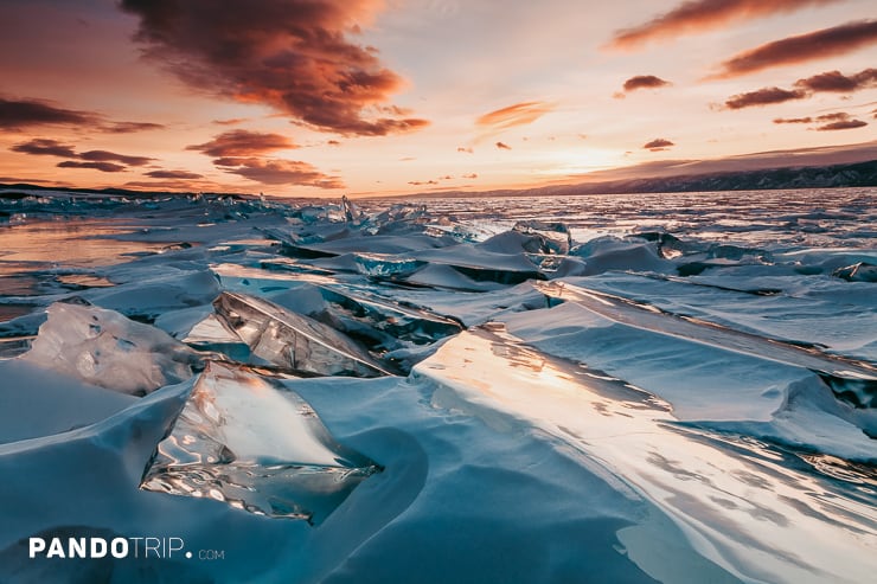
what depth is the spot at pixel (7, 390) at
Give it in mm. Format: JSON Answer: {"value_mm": 1897}
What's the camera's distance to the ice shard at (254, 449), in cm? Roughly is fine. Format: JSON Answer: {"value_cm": 137}
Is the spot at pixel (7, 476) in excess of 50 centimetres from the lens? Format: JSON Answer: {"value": true}
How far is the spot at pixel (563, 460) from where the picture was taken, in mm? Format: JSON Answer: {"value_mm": 1284}
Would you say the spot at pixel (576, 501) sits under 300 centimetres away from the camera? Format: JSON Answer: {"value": true}
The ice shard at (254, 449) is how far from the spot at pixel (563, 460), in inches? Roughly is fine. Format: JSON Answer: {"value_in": 29}
